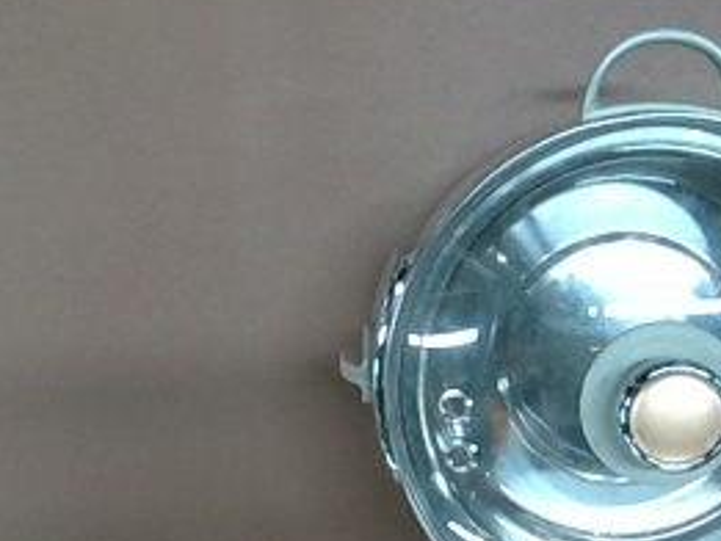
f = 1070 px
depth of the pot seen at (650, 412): 40.7 cm
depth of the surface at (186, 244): 60.7 cm
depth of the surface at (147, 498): 62.0 cm
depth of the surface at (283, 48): 59.5 cm
